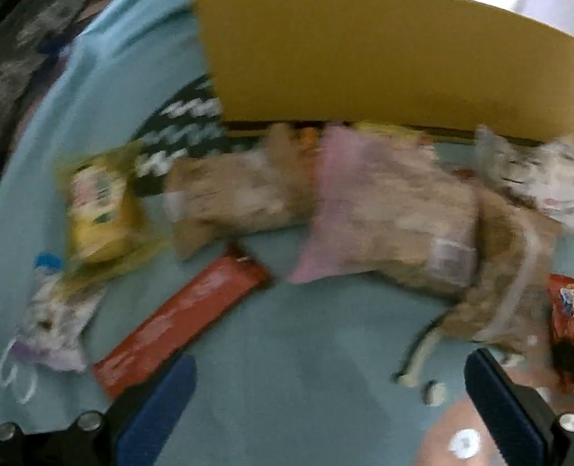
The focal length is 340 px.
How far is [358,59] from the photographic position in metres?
0.168

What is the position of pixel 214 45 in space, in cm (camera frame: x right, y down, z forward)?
(-4.1, -10.0, 16.1)

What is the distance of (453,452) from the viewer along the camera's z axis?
14.9 cm

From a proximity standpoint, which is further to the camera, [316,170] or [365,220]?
[316,170]

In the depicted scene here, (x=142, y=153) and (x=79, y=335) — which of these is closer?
(x=79, y=335)

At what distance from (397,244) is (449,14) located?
0.401 ft

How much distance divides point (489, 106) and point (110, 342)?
28.6 centimetres

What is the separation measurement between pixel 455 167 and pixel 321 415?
0.575 feet

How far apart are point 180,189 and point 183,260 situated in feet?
0.141

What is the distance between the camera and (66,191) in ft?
0.621

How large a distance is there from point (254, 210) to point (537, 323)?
0.580 feet

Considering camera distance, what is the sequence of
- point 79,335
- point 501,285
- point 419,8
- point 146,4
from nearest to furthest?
point 419,8
point 501,285
point 79,335
point 146,4

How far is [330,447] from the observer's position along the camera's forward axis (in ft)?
0.514

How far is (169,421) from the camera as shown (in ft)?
0.271

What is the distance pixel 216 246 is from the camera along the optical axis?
0.676 ft

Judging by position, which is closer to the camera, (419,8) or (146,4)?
(419,8)

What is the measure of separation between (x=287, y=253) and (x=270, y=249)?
11 millimetres

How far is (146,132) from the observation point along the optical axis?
25.1cm

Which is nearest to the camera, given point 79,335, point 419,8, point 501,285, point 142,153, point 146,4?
point 419,8

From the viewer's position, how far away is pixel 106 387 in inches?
6.45

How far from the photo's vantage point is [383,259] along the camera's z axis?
0.529 feet

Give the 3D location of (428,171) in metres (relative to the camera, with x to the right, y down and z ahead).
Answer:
(0.077, -0.035, 0.176)

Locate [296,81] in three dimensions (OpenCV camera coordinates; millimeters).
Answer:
(3, -88, 187)
